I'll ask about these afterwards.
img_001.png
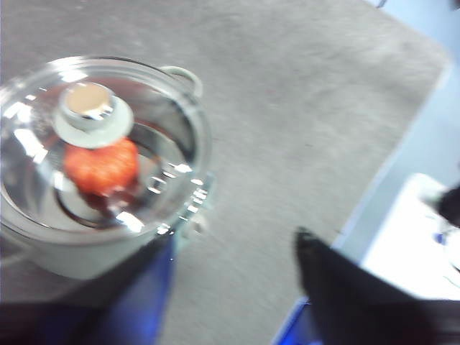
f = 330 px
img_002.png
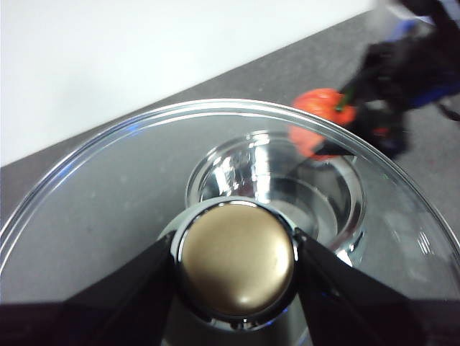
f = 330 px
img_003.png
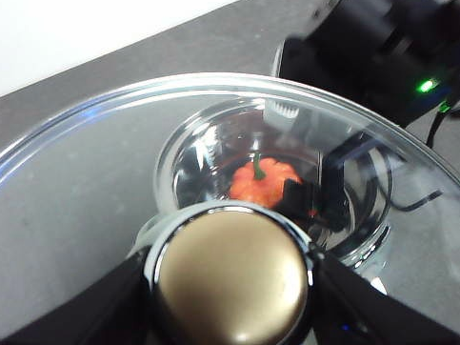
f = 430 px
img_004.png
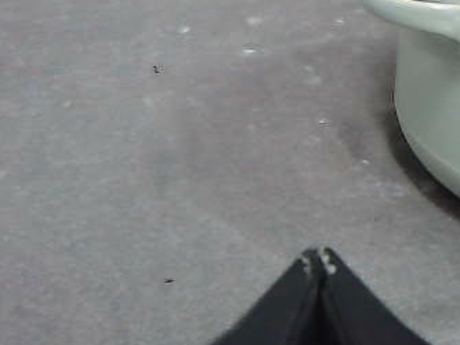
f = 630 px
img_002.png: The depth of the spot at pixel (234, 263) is 10.6cm.
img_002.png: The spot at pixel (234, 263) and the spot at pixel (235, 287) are 0.7cm apart.
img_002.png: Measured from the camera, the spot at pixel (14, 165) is 72.4cm away.
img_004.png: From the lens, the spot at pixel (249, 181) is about 36.7cm away.
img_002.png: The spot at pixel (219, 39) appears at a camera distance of 82.6cm.
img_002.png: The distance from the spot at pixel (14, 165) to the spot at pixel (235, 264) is 78.8cm.
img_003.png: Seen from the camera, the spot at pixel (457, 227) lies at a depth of 19.2cm.
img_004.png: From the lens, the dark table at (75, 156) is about 40.9cm away.
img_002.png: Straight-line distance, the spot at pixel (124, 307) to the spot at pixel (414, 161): 65.8cm.
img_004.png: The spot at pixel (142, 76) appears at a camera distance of 49.9cm.
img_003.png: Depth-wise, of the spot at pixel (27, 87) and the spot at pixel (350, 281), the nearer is the spot at pixel (350, 281).
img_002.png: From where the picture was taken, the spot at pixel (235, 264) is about 10.6cm away.
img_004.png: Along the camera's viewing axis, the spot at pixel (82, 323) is 29.2cm out.
